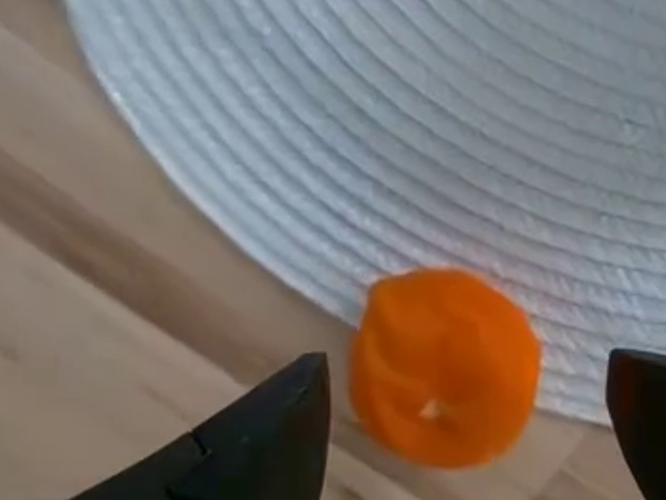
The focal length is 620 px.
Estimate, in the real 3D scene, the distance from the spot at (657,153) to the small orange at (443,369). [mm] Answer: 70 mm
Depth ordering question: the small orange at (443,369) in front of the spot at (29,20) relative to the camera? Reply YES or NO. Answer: YES
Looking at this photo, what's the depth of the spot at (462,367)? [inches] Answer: 4.8 in
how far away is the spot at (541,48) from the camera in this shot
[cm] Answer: 13.5 cm
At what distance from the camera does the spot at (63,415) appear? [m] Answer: 0.178 m
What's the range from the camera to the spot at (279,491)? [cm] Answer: 7.6 cm
